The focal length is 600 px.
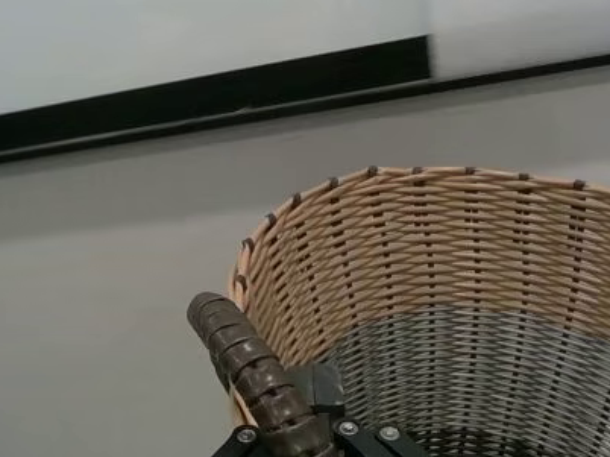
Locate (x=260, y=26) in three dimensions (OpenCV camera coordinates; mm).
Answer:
(-36, -161, 465)

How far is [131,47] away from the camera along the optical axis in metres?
0.48

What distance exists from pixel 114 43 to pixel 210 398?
0.35m

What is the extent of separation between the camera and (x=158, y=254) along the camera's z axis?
52.8 cm

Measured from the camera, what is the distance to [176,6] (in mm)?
460

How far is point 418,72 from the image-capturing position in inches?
21.27

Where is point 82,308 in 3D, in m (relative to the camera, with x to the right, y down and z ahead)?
(-0.206, 0.074, 0.546)

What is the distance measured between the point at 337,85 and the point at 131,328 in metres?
0.29

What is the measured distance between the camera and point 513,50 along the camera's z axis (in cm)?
56.6

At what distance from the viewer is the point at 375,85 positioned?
0.53 m

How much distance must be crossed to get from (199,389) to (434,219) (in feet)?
0.97

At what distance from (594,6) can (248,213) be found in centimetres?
39.7

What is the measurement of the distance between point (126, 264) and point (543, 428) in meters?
0.36

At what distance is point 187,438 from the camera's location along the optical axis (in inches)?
23.86

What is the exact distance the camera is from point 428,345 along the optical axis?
18.63 inches

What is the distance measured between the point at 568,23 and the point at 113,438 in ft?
2.00

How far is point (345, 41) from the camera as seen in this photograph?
495 mm

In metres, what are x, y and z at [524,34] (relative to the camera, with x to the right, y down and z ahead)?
(0.207, -0.184, 0.564)
